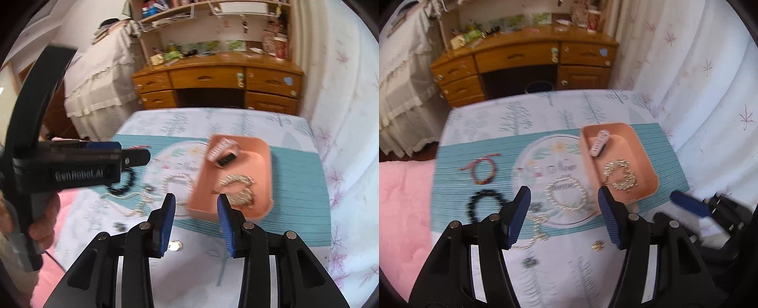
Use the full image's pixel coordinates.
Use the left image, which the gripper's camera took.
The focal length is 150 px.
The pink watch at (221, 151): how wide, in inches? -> I'd put it at 2.3 in.
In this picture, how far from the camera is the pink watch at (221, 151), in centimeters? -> About 27.7 cm.
